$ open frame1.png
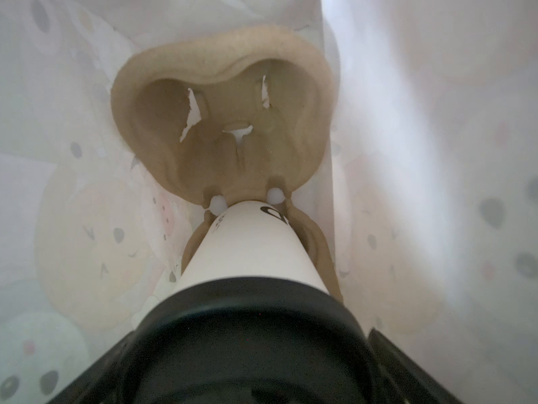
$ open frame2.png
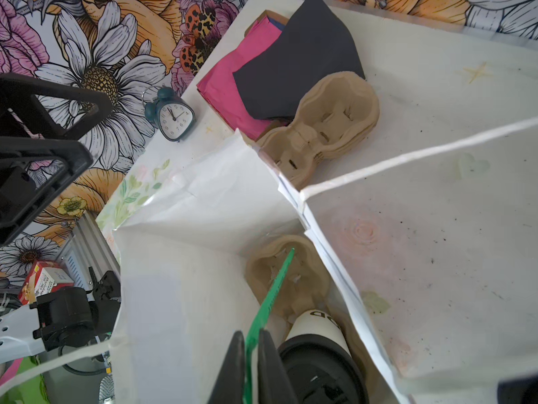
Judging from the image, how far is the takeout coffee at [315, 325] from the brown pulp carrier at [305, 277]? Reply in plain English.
The distance is about 97 millimetres.
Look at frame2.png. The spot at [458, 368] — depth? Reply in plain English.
Depth: 275 millimetres.
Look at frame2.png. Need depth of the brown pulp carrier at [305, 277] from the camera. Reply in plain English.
About 337 millimetres.
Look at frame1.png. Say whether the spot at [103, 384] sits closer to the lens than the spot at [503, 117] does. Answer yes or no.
yes
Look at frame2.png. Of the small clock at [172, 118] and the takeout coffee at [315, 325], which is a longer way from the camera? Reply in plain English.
That would be the small clock.
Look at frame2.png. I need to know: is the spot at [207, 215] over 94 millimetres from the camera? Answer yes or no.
yes
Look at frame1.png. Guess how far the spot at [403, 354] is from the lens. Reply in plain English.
It's roughly 78 millimetres from the lens.
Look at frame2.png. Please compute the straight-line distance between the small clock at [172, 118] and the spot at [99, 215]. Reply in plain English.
They're about 328 millimetres apart.
